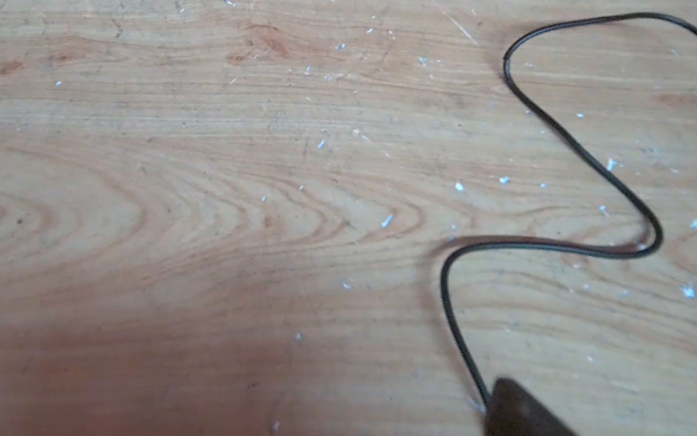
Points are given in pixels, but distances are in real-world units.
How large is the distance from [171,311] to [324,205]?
0.06 meters

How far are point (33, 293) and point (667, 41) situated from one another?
295mm

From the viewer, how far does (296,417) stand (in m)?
0.15

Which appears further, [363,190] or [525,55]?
[525,55]

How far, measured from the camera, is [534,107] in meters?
0.23

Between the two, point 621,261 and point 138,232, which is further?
point 621,261

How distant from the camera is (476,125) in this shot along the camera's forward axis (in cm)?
21.9

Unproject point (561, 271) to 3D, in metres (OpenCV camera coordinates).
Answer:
(0.069, 0.015, 0.197)

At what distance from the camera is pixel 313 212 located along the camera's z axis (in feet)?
0.60

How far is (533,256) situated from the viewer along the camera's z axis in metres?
0.20

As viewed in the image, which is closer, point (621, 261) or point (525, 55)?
point (621, 261)

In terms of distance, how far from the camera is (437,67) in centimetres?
23.0

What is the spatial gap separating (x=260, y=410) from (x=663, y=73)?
22.5cm

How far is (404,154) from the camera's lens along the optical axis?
20.5cm

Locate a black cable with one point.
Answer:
[590, 160]

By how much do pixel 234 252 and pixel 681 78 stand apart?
21.6cm

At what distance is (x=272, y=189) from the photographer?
18.4cm

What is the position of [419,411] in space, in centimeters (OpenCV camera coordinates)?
(1.8, 5.0, 16.5)
